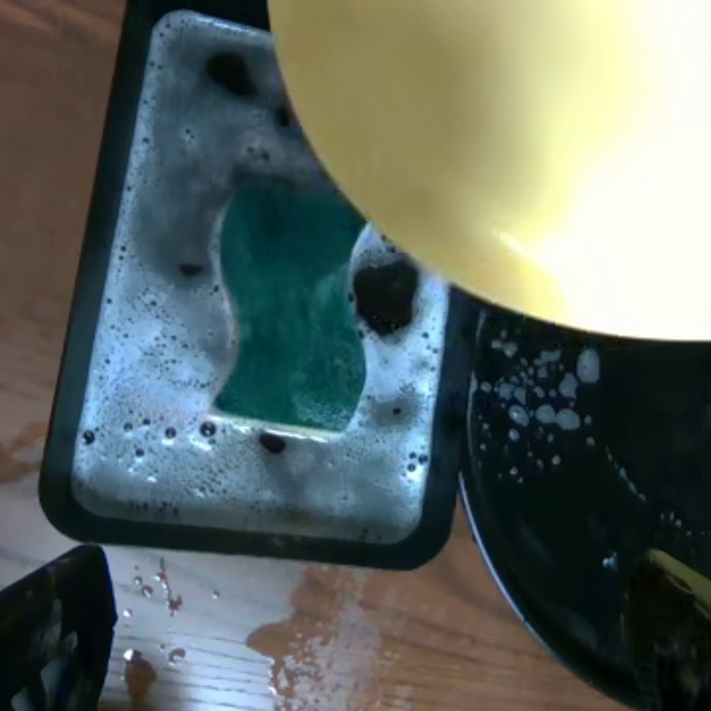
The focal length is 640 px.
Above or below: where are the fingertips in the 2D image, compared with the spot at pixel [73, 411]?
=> The fingertips appear below the spot at pixel [73, 411] in the 2D image.
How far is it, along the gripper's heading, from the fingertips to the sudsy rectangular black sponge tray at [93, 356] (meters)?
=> About 0.203 meters along the axis.
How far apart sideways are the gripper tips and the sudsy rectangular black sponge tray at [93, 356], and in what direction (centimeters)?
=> Should be 13.1 centimeters left.
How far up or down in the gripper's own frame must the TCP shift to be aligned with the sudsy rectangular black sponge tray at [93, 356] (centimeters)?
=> It's 6.2 centimeters down in the gripper's frame.
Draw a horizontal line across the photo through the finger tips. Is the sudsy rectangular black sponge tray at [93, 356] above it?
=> Yes.
